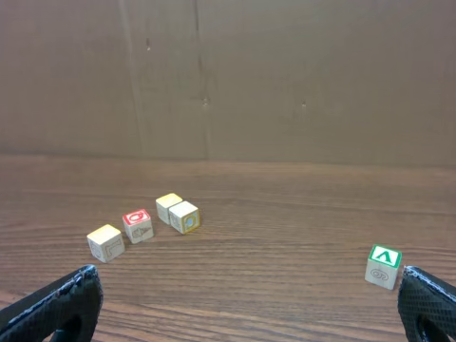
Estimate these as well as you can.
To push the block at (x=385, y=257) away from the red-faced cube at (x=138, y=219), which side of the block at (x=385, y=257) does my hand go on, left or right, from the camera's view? Left
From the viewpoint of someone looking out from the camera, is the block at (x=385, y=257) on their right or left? Right
